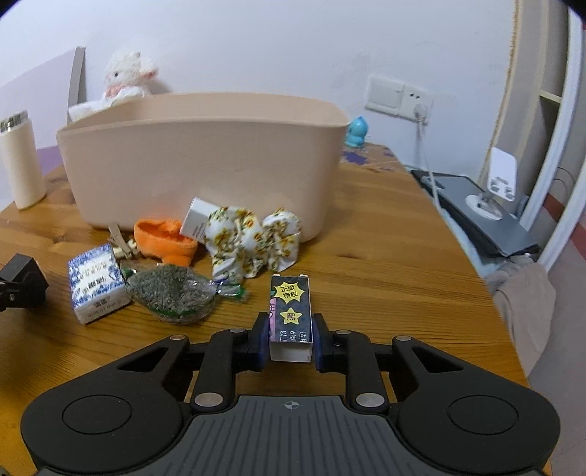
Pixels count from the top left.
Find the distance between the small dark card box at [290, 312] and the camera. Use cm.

Maybe 13.6cm.

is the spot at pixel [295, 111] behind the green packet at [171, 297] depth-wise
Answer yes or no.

Yes.

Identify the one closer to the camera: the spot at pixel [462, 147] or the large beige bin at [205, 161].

It's the large beige bin at [205, 161].

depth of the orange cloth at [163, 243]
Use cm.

It's about 20.7cm away.

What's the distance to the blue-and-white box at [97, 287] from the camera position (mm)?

Looks like 165mm.

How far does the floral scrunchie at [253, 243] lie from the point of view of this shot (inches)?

I'd estimate 7.7in.

